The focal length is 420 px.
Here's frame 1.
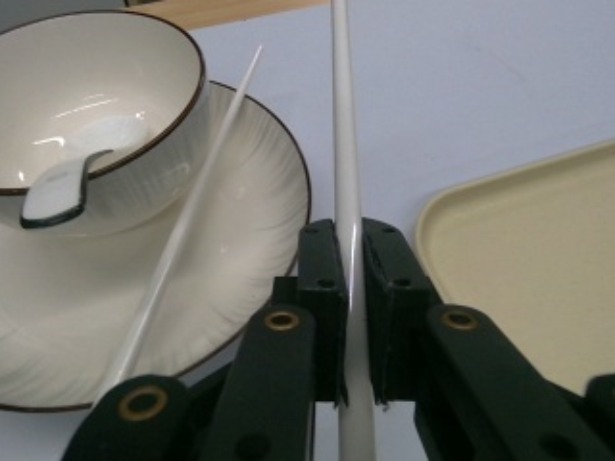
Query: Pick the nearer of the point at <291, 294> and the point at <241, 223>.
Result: the point at <291, 294>
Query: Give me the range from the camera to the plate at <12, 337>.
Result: 17.3 centimeters
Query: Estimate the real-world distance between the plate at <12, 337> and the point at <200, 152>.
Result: 11.1 centimeters
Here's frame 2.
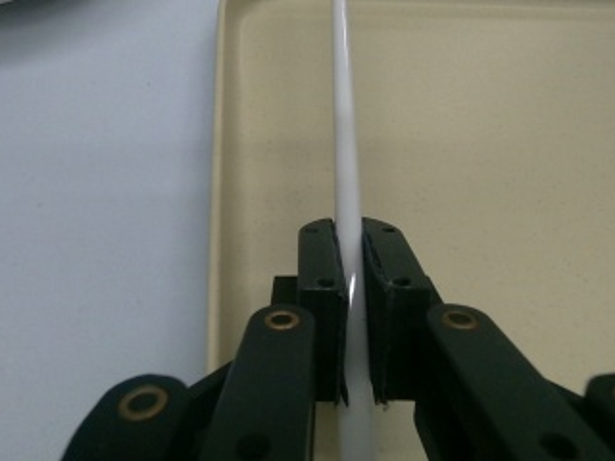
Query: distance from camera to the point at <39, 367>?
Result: 10.2 centimeters
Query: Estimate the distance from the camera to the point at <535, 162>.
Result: 15.4 centimeters
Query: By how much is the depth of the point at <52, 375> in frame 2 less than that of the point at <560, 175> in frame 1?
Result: 12.8 centimeters
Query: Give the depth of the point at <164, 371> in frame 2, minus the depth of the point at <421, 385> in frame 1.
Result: 2.8 centimeters
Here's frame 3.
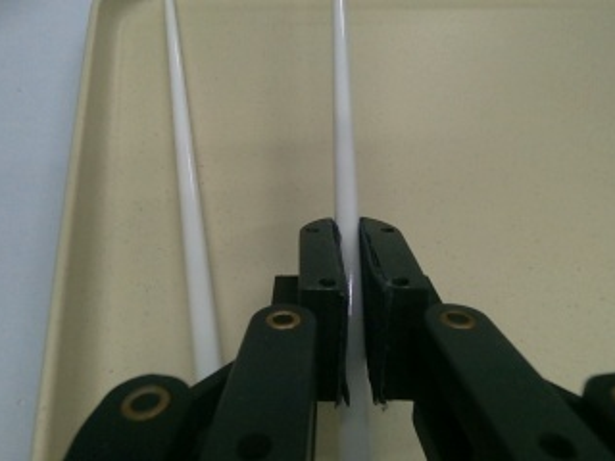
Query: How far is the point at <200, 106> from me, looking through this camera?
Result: 15.6 centimeters
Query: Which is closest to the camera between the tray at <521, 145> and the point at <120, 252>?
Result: the point at <120, 252>
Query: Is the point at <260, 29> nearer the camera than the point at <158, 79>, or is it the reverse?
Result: the point at <158, 79>
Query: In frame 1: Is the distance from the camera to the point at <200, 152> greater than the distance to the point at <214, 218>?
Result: no
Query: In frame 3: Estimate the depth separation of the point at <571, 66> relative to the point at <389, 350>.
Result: 12.2 centimeters
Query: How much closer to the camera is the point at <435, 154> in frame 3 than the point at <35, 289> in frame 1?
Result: 3.2 centimeters
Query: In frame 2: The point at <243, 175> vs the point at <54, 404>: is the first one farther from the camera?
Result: yes
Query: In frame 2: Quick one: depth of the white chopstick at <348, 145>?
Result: 12.4 centimeters
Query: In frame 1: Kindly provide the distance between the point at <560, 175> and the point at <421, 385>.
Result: 20.2 centimeters
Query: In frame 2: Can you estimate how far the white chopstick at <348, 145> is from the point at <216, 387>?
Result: 8.1 centimeters
